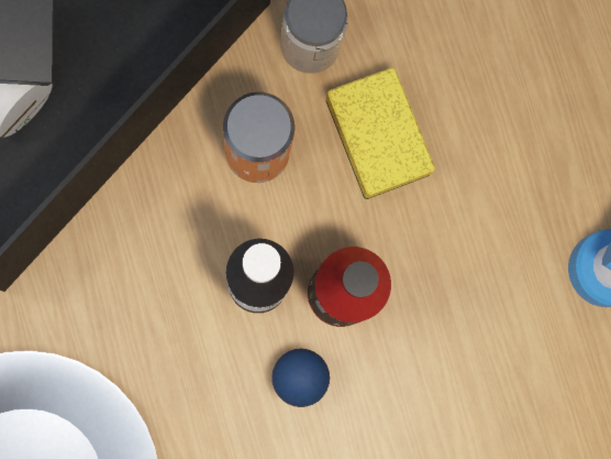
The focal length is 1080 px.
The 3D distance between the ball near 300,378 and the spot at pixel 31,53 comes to 39.1 centimetres.
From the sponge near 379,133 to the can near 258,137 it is 15.3 centimetres.
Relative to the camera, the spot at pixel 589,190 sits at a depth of 111.9 centimetres.
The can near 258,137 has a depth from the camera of 98.2 centimetres.
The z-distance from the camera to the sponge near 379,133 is 108.0 centimetres.
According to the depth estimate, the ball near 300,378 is 102.2 centimetres from the camera.
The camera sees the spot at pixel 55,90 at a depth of 109.7 centimetres.
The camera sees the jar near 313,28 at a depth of 101.3 centimetres.
